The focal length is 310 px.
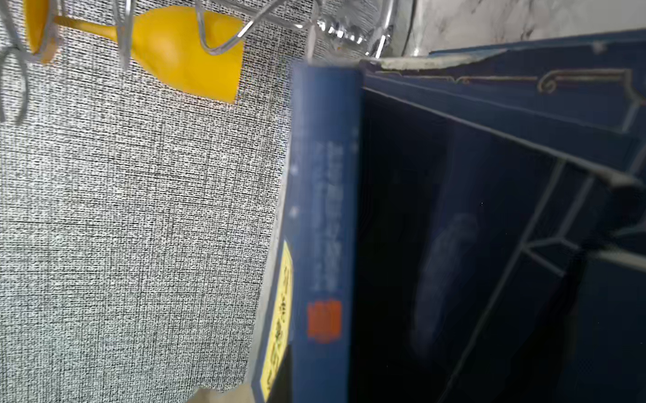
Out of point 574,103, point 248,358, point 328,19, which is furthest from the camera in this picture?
point 248,358

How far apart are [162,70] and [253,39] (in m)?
0.169

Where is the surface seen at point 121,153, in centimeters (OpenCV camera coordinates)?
(-29.8, -6.7, 44.6)

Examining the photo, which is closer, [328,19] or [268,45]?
[328,19]

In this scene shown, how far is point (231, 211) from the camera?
0.532 m

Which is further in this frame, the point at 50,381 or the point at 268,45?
the point at 50,381

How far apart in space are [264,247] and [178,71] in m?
0.348

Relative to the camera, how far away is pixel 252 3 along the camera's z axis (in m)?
0.389

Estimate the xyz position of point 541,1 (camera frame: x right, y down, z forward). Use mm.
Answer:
(99, -85, 137)

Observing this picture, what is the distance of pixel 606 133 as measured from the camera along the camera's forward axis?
69 mm

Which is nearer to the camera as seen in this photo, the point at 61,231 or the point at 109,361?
the point at 61,231

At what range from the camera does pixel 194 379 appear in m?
0.627

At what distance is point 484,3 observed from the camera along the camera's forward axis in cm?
16.5

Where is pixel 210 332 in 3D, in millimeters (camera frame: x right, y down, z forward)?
(-218, 234, 601)

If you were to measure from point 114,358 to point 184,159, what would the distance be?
0.363 m

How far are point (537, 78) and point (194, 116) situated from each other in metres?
0.467

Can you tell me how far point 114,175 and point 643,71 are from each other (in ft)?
1.785

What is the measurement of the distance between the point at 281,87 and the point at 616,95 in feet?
1.510

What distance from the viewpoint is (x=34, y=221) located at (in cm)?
43.7

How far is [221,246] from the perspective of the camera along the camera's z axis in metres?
0.549

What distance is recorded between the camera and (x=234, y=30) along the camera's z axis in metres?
0.297

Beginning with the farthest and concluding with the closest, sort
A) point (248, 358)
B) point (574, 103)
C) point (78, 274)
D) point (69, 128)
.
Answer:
point (248, 358) > point (78, 274) > point (69, 128) > point (574, 103)

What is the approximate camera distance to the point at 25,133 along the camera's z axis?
1.303 ft
